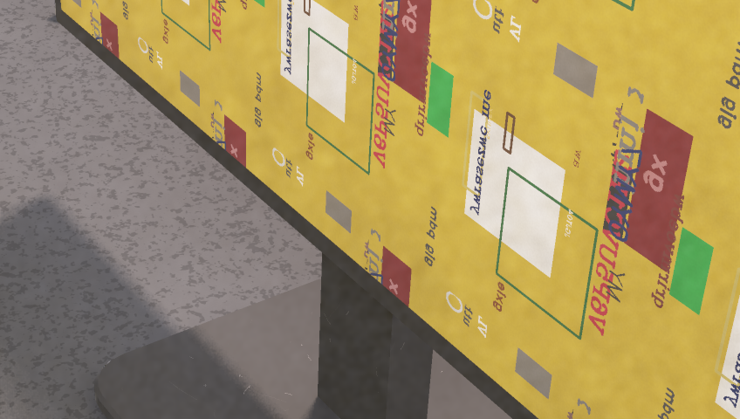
The surface at (540, 416) lies at roughly 55 cm from the camera.
The difference in camera distance, the surface at (117, 63) minus the surface at (492, 86), is 27 cm.
Along the camera's viewing axis, the surface at (400, 92) is 56 cm out.
